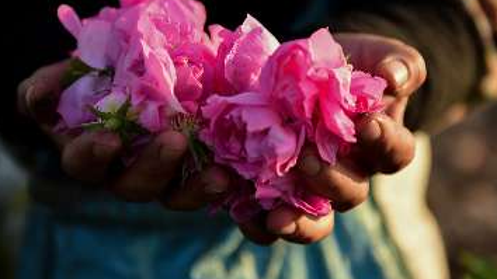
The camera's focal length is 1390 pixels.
The bunch of pink flower at (215, 91) is how far from the camera? Roughly is fine.
It's about 820 mm away.
How far is the pink rose at (250, 136) from me, looking through this camera? Roughly is fine.
777 mm, roughly.
What is the depth value of the point at (108, 59)? Roughly is fine.
Somewhere near 832 mm.
From where this photo was taken, how far away is the point at (254, 167)? Roughly is fine.
About 786 mm from the camera.
Estimate the distance from the camera to the point at (204, 53). Roughly is fine.
That's 820 mm.
What's the camera depth reading for the point at (243, 163)? Roughly is fine.
Roughly 789 mm from the viewpoint.
Please estimate how far the point at (204, 53) lies from the bunch of pink flower at (215, 91). Roughly is fine.
23 mm
